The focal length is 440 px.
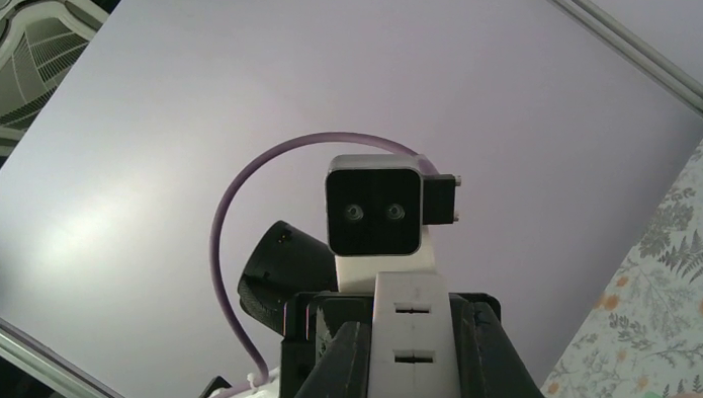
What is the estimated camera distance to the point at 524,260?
0.754 meters

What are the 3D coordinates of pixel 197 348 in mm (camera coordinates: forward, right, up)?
(760, -259, -254)

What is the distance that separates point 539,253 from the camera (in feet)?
2.472

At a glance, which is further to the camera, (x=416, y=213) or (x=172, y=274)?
(x=172, y=274)

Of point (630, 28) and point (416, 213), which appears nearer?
point (416, 213)

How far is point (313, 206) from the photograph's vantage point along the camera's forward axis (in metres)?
0.752

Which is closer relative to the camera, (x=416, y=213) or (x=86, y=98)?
(x=416, y=213)

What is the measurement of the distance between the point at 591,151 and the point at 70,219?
90.9 cm

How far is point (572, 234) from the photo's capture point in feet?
2.470

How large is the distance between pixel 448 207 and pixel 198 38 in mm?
686

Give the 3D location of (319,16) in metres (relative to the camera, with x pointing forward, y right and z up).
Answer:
(0.743, -0.054, 0.312)

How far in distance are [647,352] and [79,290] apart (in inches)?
34.37

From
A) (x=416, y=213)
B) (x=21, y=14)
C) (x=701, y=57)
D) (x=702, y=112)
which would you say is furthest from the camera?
(x=21, y=14)

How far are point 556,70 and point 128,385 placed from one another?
3.030 ft

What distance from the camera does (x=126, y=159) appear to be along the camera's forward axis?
75.1cm

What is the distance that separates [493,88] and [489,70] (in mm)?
33

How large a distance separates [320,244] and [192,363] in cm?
59.0

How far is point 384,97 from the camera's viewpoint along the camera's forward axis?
2.454 feet

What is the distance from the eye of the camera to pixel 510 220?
0.753 meters

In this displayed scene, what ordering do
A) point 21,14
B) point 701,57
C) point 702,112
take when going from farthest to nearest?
point 21,14
point 702,112
point 701,57

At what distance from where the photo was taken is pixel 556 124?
2.464ft

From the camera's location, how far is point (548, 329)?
75.2 cm

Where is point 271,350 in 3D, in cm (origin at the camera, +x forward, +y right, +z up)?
(75.0, -13.3, -25.6)
